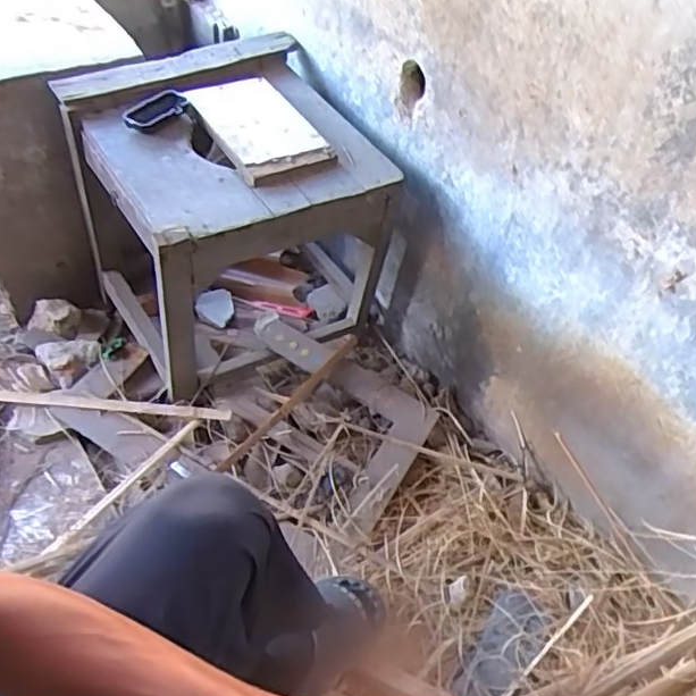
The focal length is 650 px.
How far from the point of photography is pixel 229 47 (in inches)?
47.33

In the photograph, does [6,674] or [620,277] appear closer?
[6,674]

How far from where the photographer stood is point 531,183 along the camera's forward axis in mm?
911

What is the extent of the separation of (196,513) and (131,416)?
0.70 meters

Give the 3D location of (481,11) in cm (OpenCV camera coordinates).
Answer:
(17.5, -43.8, 84.5)

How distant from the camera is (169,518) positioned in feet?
1.60

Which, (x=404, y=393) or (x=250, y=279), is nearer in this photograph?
(x=404, y=393)

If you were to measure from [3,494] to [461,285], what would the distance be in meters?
0.83

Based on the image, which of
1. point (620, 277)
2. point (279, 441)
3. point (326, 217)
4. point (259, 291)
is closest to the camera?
point (620, 277)

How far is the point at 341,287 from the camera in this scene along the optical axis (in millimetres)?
1432

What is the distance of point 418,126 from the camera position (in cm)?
105.6

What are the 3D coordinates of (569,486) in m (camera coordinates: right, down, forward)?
(0.385, 0.241, 1.117)

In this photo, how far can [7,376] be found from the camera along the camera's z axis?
120.0 centimetres

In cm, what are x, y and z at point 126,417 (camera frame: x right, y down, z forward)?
(-38.8, 12.1, 113.5)

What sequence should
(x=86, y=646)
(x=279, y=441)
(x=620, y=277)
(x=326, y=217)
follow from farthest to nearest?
(x=279, y=441), (x=326, y=217), (x=620, y=277), (x=86, y=646)

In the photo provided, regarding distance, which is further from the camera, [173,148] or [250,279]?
[250,279]

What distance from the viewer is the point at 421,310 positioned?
4.099ft

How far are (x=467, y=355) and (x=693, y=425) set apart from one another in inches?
16.58

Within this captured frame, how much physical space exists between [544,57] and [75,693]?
2.681 ft

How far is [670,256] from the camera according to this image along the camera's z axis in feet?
2.58

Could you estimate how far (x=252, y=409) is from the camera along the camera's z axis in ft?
3.93

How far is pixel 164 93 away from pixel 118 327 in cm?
48.2

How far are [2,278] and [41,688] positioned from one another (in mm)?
1053
